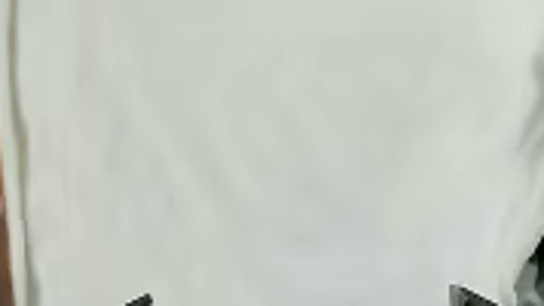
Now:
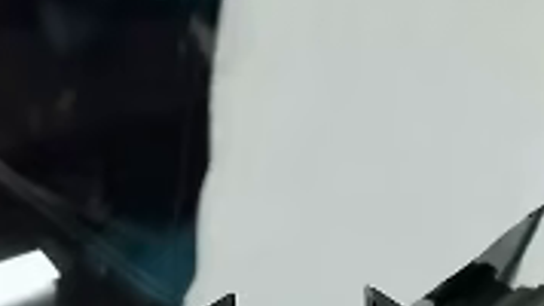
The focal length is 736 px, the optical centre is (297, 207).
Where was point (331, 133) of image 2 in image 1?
[219, 246]
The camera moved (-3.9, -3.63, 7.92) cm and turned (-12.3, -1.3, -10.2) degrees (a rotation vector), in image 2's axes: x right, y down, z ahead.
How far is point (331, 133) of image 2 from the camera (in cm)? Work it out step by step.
Match in image 1: (219, 246)
Lens distortion: small
With the camera's turn undone = (219, 246) rotated by (12.3, 1.3, 10.2) degrees = (243, 75)
Parallax in x = 243 - 331 = -88 px
Pixels from centre = 243 - 297 = -54 px
Depth = (focal length * move right - pixels from centre * move ahead) / parallax = (736 * (-3.9) - (-54) * 7.92) / (-88) = (-2870.4 - (-427.68)) / (-88) = -2442.72 / (-88) = 27.8 cm
